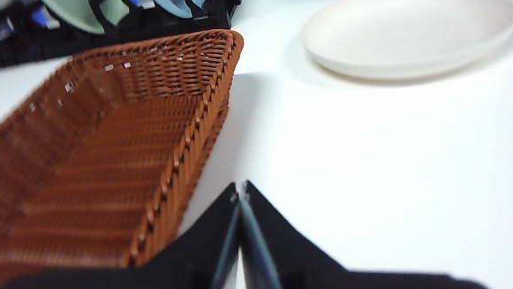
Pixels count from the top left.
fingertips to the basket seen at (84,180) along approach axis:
7.3 inches
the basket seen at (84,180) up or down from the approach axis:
Down
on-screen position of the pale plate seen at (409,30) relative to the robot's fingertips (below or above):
Above
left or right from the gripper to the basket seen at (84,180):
Left
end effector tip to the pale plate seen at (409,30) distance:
14.0 inches
